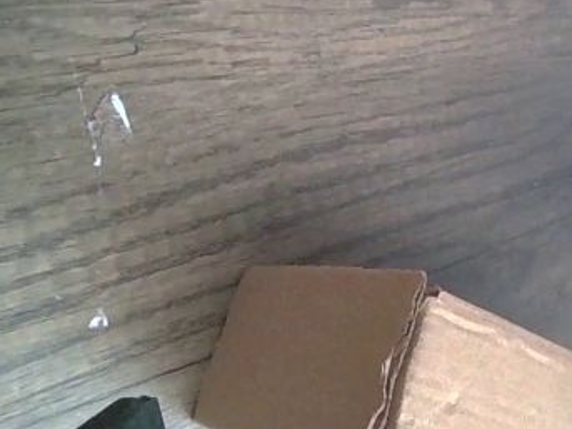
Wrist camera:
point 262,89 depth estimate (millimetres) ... 235
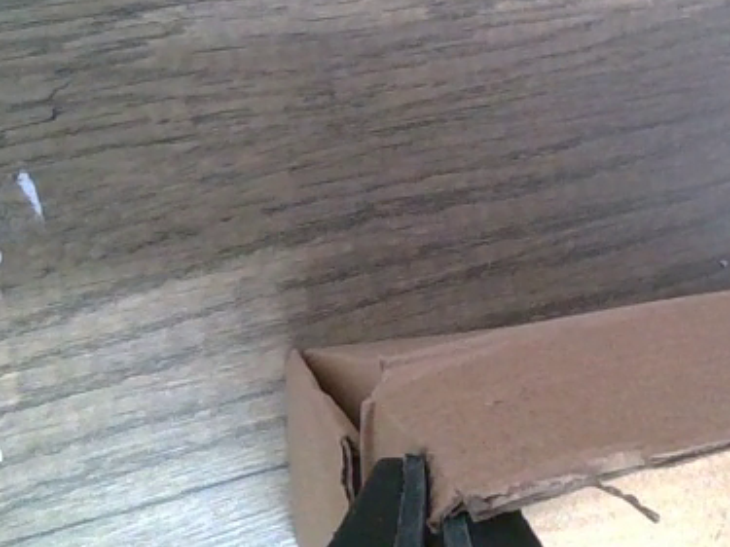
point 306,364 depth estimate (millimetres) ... 198
